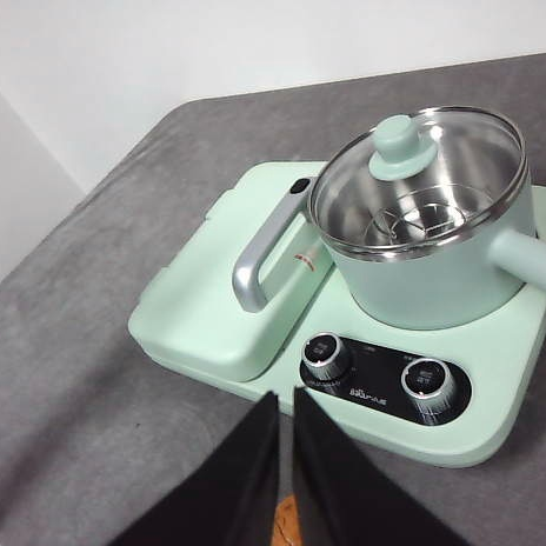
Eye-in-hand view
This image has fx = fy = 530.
I need to know whether the lid at (434,173) is too wide for fingers that open to 45 millimeters. Is it? (yes/no)

Yes

If we moved the pot at (419,211) instead of the camera, which way sideways would it need to go to be horizontally centred in the photo?

Left

From the lid at (434,173) to the pot at (419,211): what is the 3D move in camera-relative left/right, up/down and forward/back? Report lengths in millimeters.

9 millimeters to the left; 27 millimeters down; 7 millimeters forward

